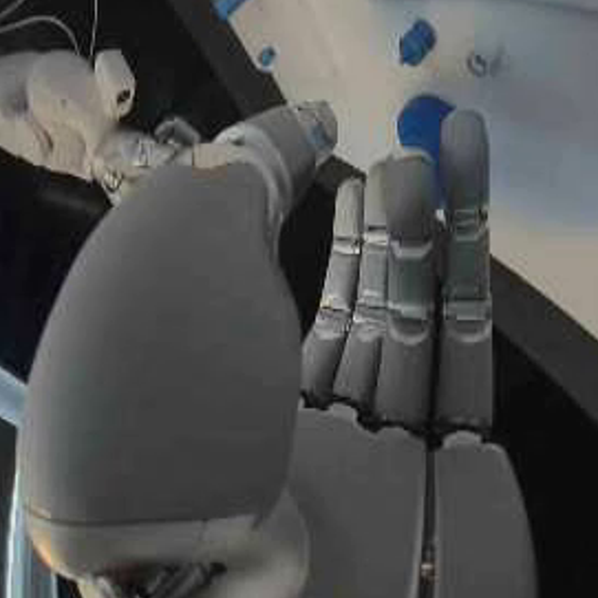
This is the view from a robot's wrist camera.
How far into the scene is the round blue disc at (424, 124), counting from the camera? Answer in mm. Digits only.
141
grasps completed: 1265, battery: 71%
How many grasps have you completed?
1265 grasps
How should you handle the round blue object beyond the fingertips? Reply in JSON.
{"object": "round blue object", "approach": "move in slowly from above", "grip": "light pinch between thumb and fingertips", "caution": "avoid knocking the other small items nearby"}
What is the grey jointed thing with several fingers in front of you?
It's a robotic hand, with grey segmented fingers and a thumb.
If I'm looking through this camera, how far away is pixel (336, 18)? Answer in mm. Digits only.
153
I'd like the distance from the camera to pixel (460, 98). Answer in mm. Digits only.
126
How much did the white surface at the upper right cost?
I can't tell what it cost from a photo.
